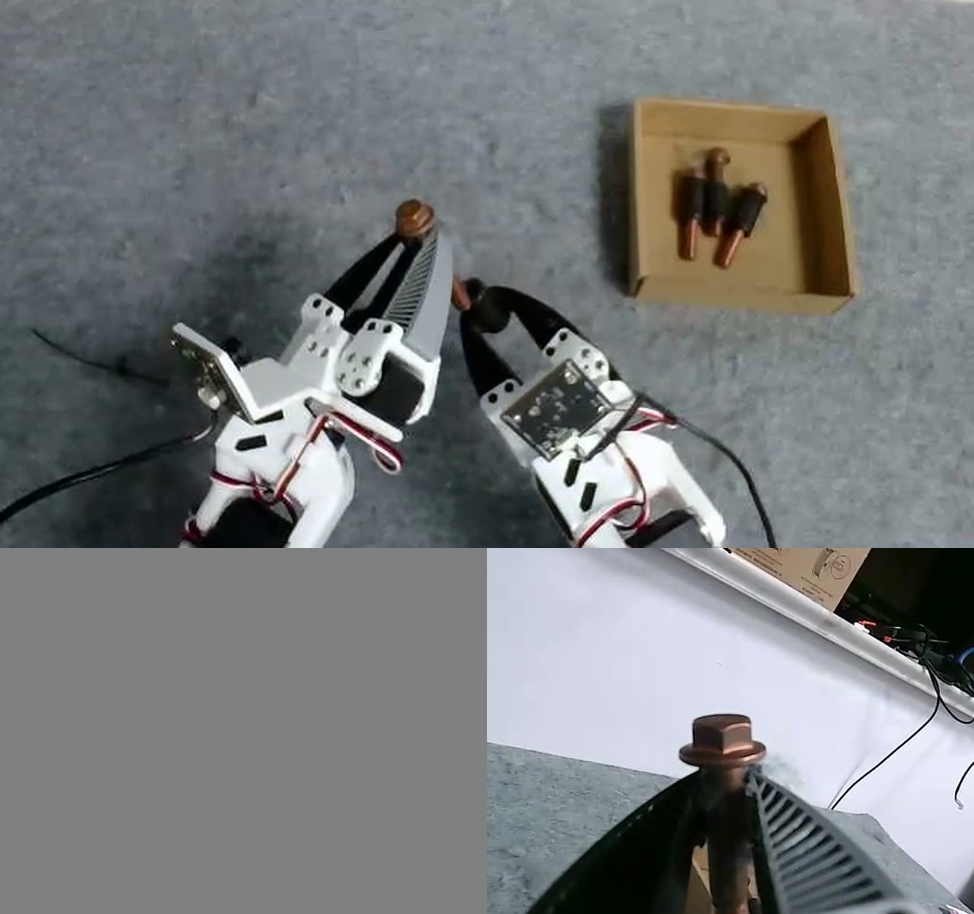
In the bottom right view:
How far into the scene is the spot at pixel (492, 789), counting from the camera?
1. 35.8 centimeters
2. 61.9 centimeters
1.
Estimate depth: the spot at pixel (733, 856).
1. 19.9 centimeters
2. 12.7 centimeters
2.
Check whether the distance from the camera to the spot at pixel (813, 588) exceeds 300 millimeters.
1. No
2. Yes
2.
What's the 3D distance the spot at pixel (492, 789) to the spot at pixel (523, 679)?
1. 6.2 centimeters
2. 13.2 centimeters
2.
